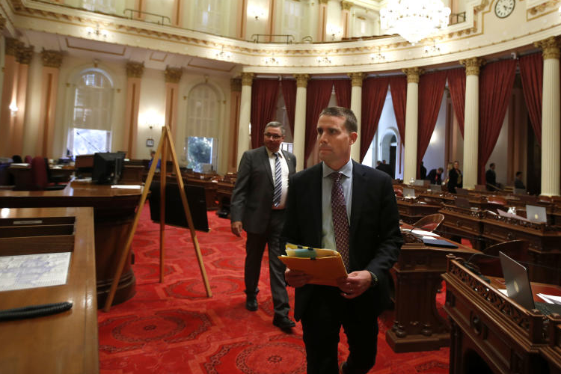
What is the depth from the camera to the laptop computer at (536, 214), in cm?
426.6
